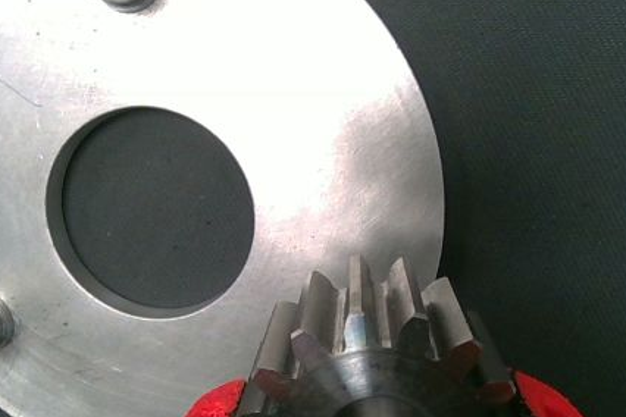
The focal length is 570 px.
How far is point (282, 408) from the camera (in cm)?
8.1
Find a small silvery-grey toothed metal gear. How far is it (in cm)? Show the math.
Pixel: (372, 410)
Edges: (243, 397), (512, 397)
Size in pixels = 512 - 243 = 269 px
Physical size: about 3.8 cm
Distance from the camera = focal length * physical size / size in pixels = 570 * 3.8 / 269 = 8.1 cm
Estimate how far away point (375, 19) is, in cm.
11.7
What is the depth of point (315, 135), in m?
0.123
